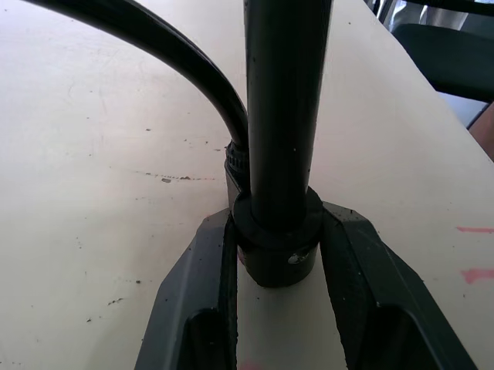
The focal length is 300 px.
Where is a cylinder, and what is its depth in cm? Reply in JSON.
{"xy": [276, 157], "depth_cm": 6.9}
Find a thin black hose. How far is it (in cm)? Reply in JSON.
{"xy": [126, 19], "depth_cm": 6.0}
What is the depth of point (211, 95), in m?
0.08
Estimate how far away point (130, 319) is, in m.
0.09
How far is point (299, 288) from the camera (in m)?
0.10
